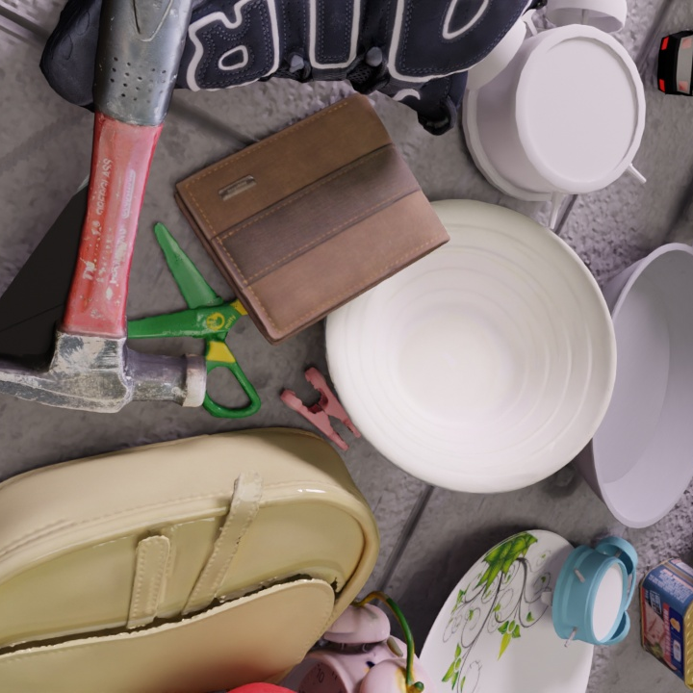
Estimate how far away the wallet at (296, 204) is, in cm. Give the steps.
Edge pixels: (219, 268), (404, 158)
Real size ≈ 11.7 cm
Apparent size = √((404 - 219)² + (268 - 158)²) = 215 px
Focal length ≈ 880 px
Depth = focal length × real size / apparent size = 880 × 11.7 / 215 = 47.9 cm
